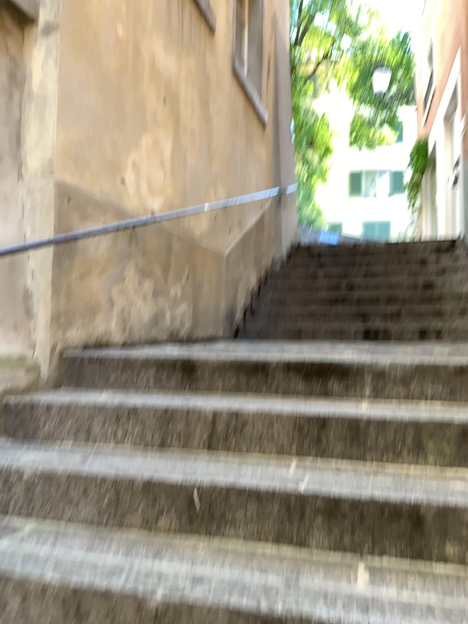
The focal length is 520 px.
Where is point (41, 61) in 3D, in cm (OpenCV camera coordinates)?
(-86, -111, 232)

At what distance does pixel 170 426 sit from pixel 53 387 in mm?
675

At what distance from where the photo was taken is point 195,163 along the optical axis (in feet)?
12.8

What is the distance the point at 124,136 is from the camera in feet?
9.36

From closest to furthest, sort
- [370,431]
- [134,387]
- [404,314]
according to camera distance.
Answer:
[370,431], [134,387], [404,314]

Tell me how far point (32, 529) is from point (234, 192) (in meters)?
3.82

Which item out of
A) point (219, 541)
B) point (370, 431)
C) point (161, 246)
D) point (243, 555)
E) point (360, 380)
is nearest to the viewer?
point (243, 555)

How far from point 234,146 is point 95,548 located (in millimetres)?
4205

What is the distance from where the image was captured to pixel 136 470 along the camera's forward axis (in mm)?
1552

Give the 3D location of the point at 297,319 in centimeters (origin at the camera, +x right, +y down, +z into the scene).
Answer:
(59, 9, 489)

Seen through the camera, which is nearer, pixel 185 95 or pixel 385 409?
pixel 385 409

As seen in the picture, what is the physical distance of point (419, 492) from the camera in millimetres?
1399

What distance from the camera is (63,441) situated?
189 cm

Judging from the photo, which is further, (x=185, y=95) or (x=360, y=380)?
(x=185, y=95)

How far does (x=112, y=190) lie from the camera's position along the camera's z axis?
2.70 m

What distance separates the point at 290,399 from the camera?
71.0 inches

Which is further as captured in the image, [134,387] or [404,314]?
[404,314]

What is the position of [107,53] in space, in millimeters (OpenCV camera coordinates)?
(-664, -1333, 2705)

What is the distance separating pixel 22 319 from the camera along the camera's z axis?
2158 millimetres

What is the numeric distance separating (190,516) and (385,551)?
0.53 metres

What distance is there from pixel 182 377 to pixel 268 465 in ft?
2.02

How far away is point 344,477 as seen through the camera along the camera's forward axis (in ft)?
4.94

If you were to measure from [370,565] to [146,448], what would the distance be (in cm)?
84
